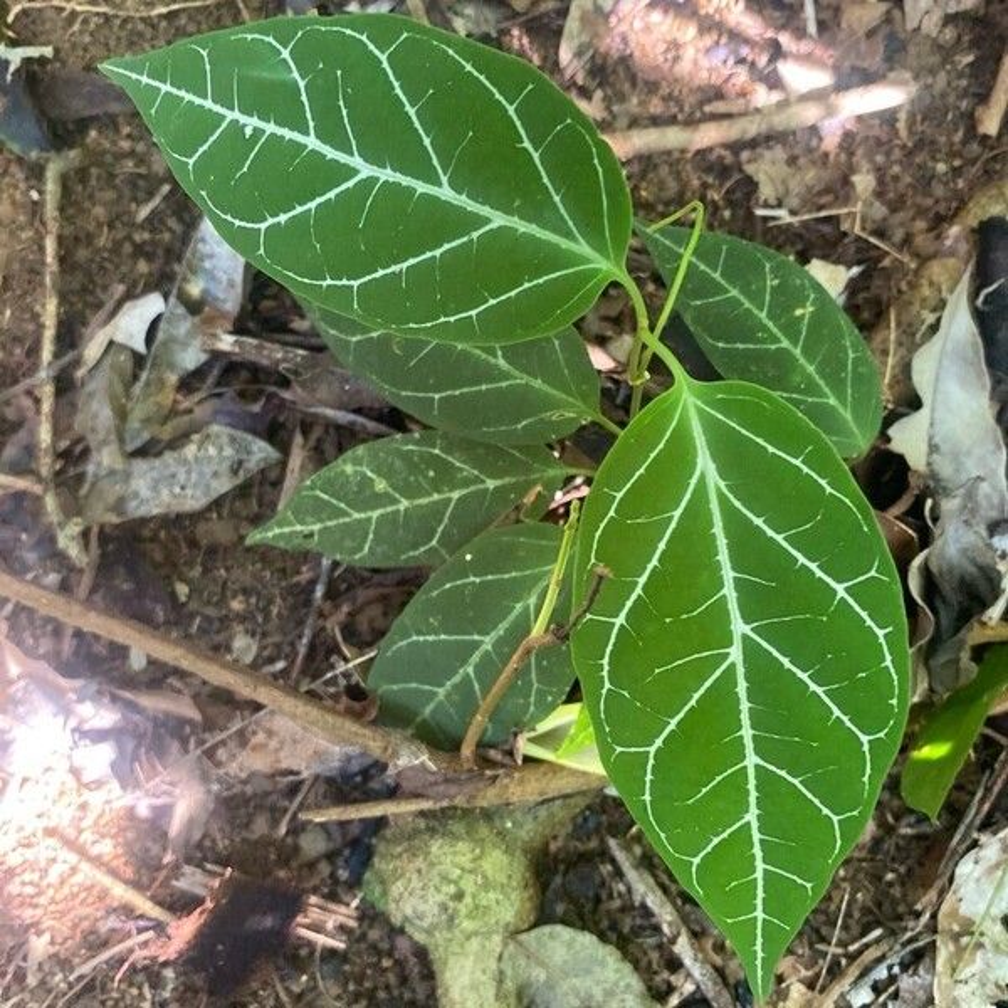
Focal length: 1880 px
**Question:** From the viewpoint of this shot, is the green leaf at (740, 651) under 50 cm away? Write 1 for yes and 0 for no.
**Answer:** 1

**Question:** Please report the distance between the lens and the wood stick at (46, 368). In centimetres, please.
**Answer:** 43.4 cm.

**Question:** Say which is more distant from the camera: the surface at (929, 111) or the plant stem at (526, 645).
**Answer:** The surface at (929, 111) sits farther back.

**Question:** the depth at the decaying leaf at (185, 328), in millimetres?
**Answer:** 433 mm.

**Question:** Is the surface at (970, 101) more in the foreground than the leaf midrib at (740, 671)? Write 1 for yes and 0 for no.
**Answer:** 0

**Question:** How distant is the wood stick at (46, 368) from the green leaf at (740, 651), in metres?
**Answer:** Roughly 0.193 m in a straight line.

